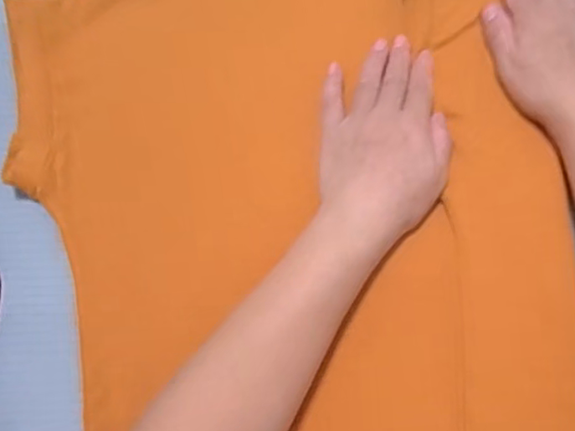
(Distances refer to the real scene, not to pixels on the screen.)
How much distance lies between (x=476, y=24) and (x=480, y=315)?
0.232 meters

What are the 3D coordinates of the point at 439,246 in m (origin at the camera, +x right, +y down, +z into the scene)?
(0.107, 0.022, 0.382)

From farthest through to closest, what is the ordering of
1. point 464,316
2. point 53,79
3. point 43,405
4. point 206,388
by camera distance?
point 53,79, point 43,405, point 464,316, point 206,388

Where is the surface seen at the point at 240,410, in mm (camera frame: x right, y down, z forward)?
(-26, 113, 319)

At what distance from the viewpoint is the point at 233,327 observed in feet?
1.126

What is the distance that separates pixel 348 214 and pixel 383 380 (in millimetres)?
110

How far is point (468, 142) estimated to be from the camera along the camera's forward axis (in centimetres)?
41.3

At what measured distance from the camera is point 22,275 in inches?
16.74

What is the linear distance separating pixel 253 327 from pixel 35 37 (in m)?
0.278

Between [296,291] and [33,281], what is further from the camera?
[33,281]

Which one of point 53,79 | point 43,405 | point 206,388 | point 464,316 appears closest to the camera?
point 206,388

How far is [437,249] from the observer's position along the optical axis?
38.1cm

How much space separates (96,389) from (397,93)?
11.45 inches

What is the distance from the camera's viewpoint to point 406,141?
38.9cm

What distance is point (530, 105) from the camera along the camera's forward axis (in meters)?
0.413

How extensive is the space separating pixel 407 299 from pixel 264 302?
96 millimetres

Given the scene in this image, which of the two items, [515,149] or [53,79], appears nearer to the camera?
[515,149]

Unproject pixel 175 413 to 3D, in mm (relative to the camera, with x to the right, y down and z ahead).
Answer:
(-61, 111, 311)

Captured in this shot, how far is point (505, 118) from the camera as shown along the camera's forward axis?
1.375 ft

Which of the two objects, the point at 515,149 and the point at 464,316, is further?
the point at 515,149

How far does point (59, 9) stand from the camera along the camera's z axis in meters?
0.471

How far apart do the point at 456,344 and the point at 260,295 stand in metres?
0.130

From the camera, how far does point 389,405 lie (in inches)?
13.58
